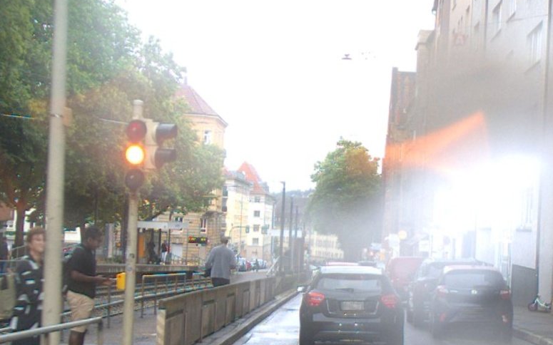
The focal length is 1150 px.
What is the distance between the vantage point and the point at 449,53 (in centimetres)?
6779

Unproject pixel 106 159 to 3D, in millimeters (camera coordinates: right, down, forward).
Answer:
(-8375, -597, 58219)

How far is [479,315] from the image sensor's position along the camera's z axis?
23317 mm

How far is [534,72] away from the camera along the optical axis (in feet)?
130

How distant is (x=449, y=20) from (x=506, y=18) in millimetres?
23162

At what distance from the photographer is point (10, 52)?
142ft

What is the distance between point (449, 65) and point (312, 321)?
51.5 metres

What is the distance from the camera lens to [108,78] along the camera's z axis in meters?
61.2

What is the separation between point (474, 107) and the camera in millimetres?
56483

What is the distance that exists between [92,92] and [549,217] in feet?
96.9

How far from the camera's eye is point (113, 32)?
6616cm

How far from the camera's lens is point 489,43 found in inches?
2074

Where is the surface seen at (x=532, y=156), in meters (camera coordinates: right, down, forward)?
(8.75, -0.55, 38.90)

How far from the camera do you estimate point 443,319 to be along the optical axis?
23.5 m

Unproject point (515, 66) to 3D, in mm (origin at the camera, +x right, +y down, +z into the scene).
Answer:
(9219, -3908, 44130)
